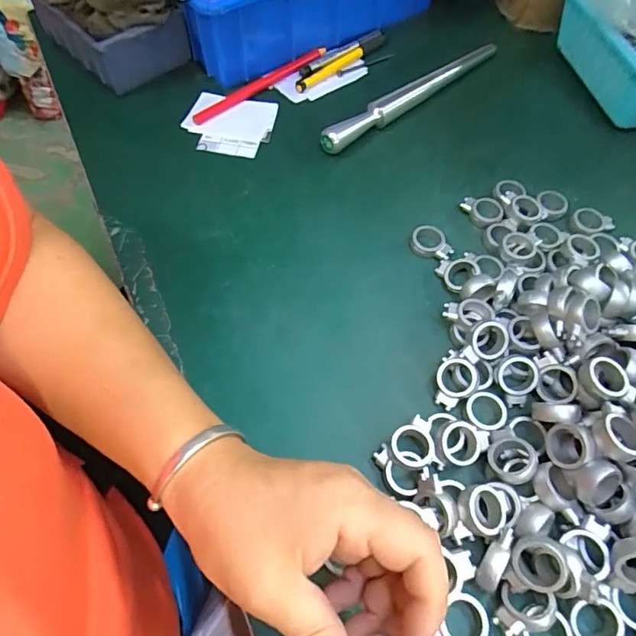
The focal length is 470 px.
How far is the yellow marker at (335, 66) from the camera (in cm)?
47.7
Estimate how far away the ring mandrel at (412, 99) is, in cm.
44.7
